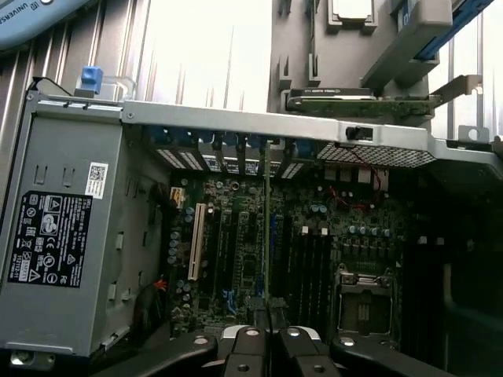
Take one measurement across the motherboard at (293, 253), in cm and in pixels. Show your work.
True size: about 27.8 cm
Endpoints: (163, 247), (401, 258)
Size in the image = sqrt((401 - 163)^2 + (258 - 247)^2) = 238 px
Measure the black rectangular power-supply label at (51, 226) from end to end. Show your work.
True size: about 6.3 cm
Endpoints: (43, 284), (57, 193)
Size in the image = sqrt((57 - 43)^2 + (284 - 193)^2) = 92 px
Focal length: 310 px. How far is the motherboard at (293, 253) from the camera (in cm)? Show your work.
Depth = focal length * true size / size in the image = 310 * 27.8 / 238 = 36.2 cm
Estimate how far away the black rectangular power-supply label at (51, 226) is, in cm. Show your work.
Depth = focal length * true size / size in the image = 310 * 6.3 / 92 = 21.2 cm
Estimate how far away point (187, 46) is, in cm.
41.0
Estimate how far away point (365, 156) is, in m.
0.311
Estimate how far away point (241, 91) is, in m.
0.400
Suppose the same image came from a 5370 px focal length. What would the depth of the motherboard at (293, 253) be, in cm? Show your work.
Depth = focal length * true size / size in the image = 5370 * 27.8 / 238 = 627.3 cm
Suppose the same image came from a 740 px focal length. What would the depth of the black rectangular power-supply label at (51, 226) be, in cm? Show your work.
Depth = focal length * true size / size in the image = 740 * 6.3 / 92 = 50.7 cm
